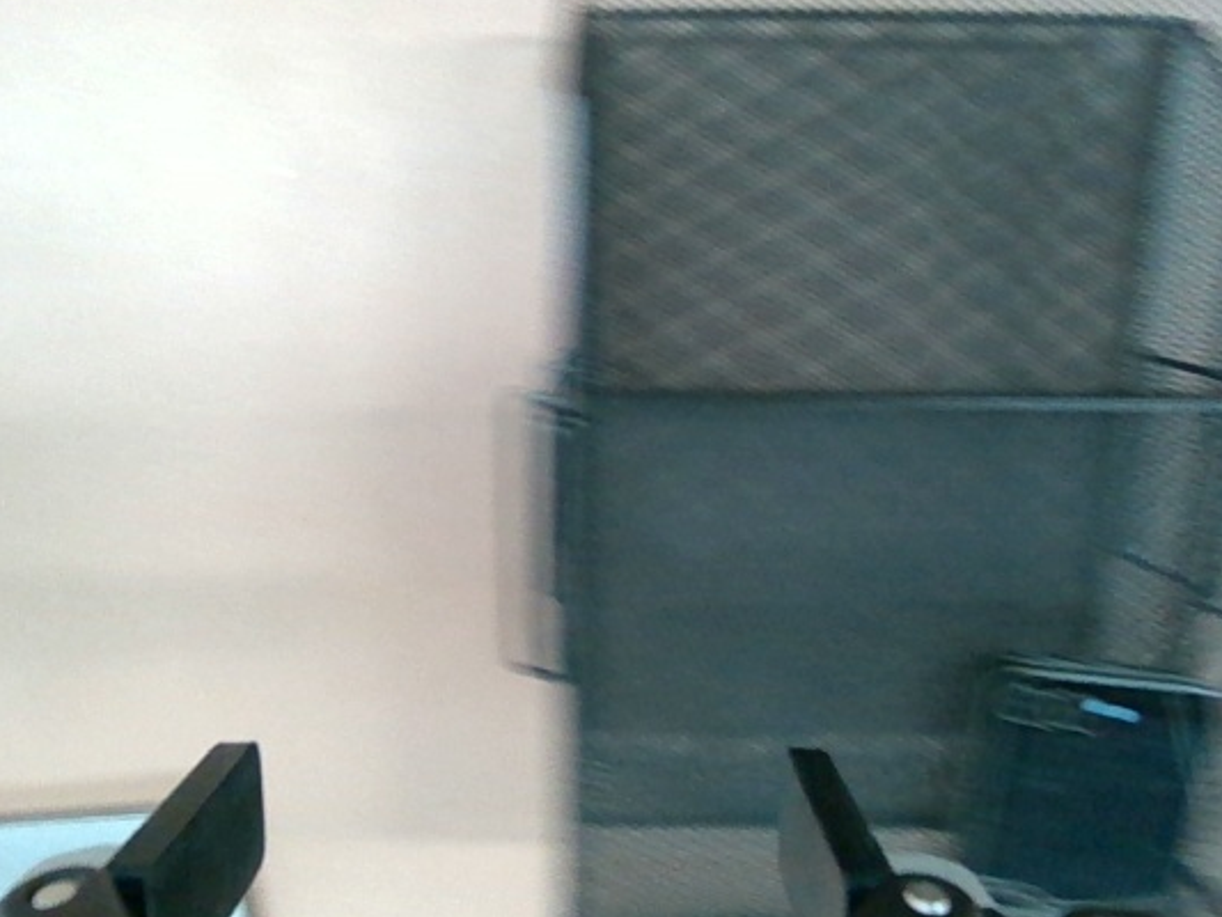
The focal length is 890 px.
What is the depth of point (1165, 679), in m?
0.270
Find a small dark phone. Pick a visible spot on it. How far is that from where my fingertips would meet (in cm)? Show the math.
Where the fingertips would meet: pixel (529, 771), depth ≈ 16.4 cm
Small dark phone: pixel (1090, 794), depth ≈ 27.3 cm
Ahead = object depth - fingertip depth = 27.3 - 16.4 = 10.9 cm
Right of the fingertips ≈ 16.7 cm
Down from the fingertips ≈ 4.8 cm
Total distance = √(ahead² + right² + down²) = √(10.9² + 16.7² + 4.8²) = 20.5 cm
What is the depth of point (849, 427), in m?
0.391
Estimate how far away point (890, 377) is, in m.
0.390
